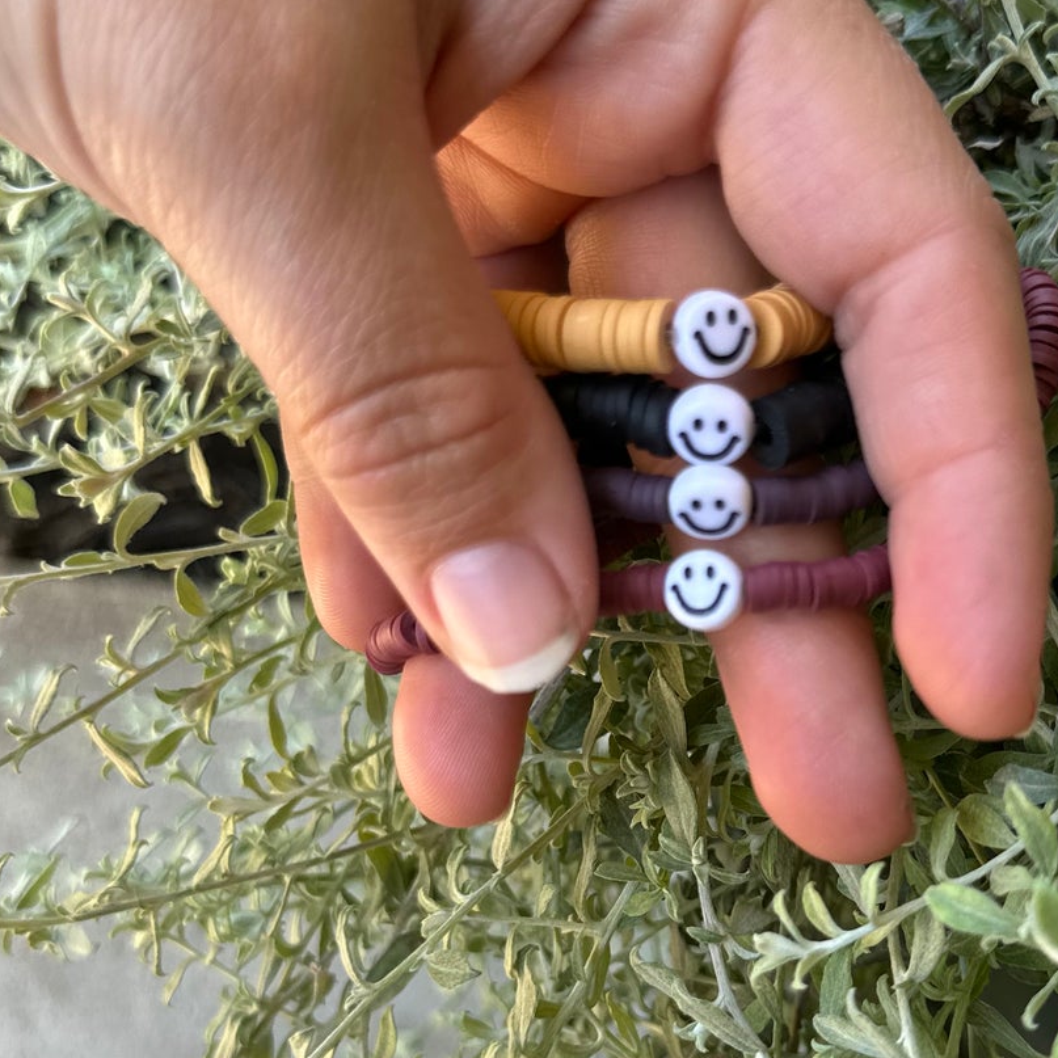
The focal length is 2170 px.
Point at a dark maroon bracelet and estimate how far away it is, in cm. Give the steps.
Location: (683, 598)
Edge pixels: (365, 643), (885, 568)
Span in the image = √((885 − 365)² + (643 − 568)²) = 525 px
Actual span ≈ 4.2 cm
Depth = focal length × actual span ÷ span in the image = 2170 × 4.2 ÷ 525 = 17.4 cm
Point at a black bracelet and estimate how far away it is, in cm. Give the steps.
Location: (653, 405)
Edge pixels: (561, 416), (855, 416)
Span in the image = 855 − 561 = 294 px
Actual span ≈ 2.4 cm
Depth = focal length × actual span ÷ span in the image = 2170 × 2.4 ÷ 294 = 17.7 cm
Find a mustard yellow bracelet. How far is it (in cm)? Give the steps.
Location: (665, 332)
Edge pixels: (509, 325), (829, 332)
Span in the image = √((829 − 509)² + (332 − 325)²) = 320 px
Actual span ≈ 2.6 cm
Depth = focal length × actual span ÷ span in the image = 2170 × 2.6 ÷ 320 = 17.6 cm
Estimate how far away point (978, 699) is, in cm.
16.1
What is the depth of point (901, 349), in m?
0.173
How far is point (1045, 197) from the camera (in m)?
0.189
